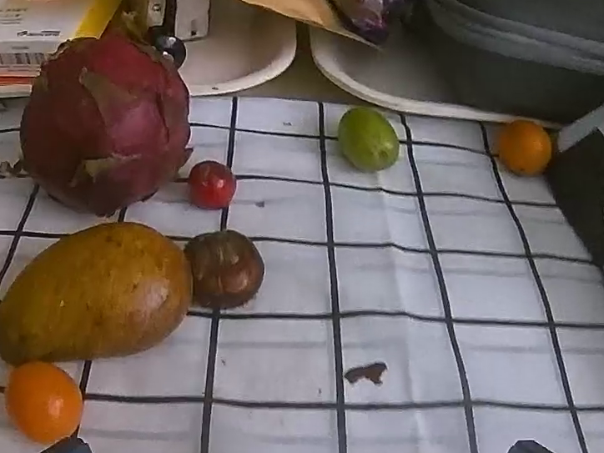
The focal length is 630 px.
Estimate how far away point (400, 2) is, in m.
0.334
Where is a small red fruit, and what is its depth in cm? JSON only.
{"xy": [211, 183], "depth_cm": 26.8}
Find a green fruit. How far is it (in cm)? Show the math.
Location: (368, 137)
Edge pixels: (338, 145), (396, 132)
Apparent span = √((396 − 338)² + (145 − 132)²) = 59 px
Real span ≈ 2.9 cm
Distance = focal length × real span ÷ apparent span = 630 × 2.9 ÷ 59 = 31.0 cm
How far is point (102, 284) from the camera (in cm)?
20.3
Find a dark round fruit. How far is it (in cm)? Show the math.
Location: (223, 269)
Edge pixels: (218, 231), (233, 309)
Apparent span = √((233 − 218)² + (309 − 231)²) = 79 px
Real span ≈ 3.1 cm
Distance = focal length × real span ÷ apparent span = 630 × 3.1 ÷ 79 = 24.7 cm
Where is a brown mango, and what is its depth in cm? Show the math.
Location: (97, 294)
Edge pixels: (85, 229), (98, 359)
Apparent span = √((98 − 85)² + (359 − 229)²) = 131 px
Real span ≈ 4.6 cm
Distance = focal length × real span ÷ apparent span = 630 × 4.6 ÷ 131 = 22.1 cm
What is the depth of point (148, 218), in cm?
27.0
